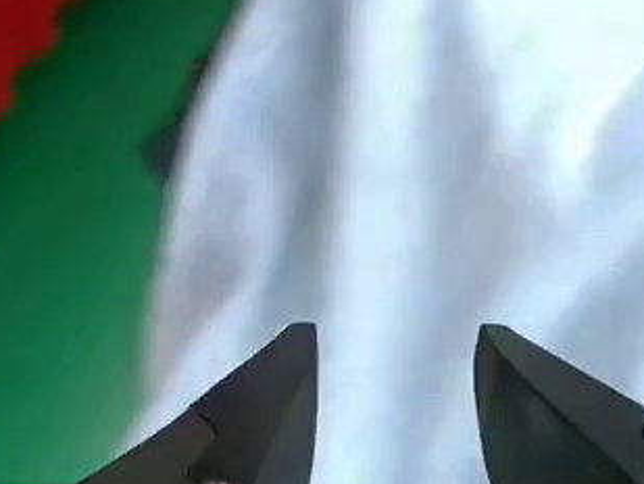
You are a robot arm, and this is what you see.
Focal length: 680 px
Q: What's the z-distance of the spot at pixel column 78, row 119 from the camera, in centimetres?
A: about 26.9 centimeters
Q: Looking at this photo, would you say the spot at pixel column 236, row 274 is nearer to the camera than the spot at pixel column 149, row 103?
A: yep
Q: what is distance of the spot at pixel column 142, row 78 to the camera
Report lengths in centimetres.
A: about 27.8 centimeters
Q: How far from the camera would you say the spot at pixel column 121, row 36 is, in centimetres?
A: about 28.2 centimeters
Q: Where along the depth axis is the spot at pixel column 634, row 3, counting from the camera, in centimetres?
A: about 23.7 centimeters
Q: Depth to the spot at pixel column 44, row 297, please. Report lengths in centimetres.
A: about 24.7 centimeters
